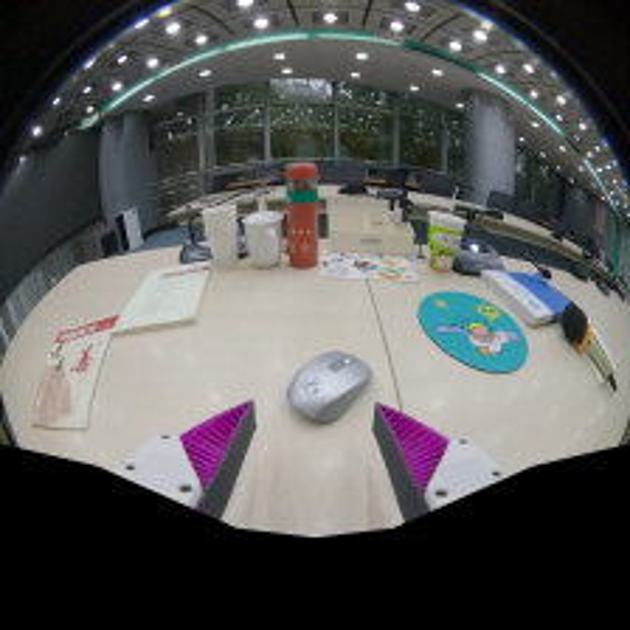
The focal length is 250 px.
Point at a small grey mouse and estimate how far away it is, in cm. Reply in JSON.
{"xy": [330, 383], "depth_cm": 23.0}
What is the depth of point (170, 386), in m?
0.257
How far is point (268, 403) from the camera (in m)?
0.248
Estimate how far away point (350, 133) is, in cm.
403.2
